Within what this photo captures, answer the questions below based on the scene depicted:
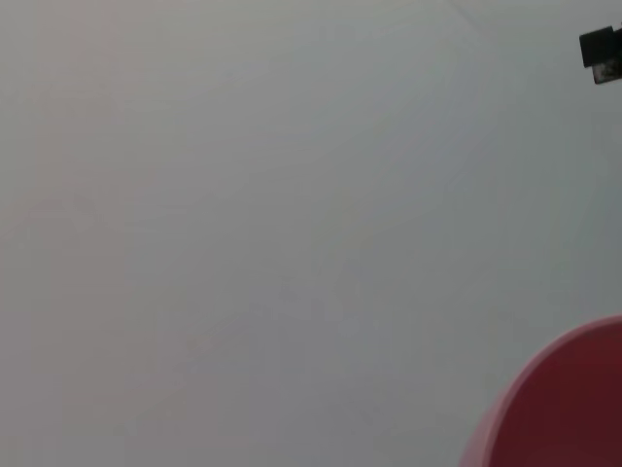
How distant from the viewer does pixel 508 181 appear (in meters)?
0.652

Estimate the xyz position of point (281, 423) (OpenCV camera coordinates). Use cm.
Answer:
(-1.8, 14.4, 45.6)

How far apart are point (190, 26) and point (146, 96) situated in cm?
11.5

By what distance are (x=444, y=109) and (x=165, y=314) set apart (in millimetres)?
406

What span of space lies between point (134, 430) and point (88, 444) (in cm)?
3.1

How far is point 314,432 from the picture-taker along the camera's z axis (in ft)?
1.502

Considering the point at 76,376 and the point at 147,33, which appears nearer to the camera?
the point at 76,376

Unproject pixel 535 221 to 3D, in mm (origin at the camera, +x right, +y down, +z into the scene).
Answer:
(246, -16, 634)

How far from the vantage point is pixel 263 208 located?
1.822 feet

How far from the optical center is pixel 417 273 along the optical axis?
556mm

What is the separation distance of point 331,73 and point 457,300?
0.962ft

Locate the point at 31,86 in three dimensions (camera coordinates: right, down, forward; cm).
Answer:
(-25.4, -14.0, 55.7)

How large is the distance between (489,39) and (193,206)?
0.489m

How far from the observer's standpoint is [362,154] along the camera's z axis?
2.035ft

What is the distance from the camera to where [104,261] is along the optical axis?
49.3cm

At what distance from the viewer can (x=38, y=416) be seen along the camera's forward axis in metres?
0.421

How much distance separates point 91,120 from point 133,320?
0.204 meters

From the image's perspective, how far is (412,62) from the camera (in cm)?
72.0

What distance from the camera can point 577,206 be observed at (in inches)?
26.04

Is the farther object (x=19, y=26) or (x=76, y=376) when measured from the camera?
(x=19, y=26)

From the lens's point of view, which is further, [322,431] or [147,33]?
[147,33]
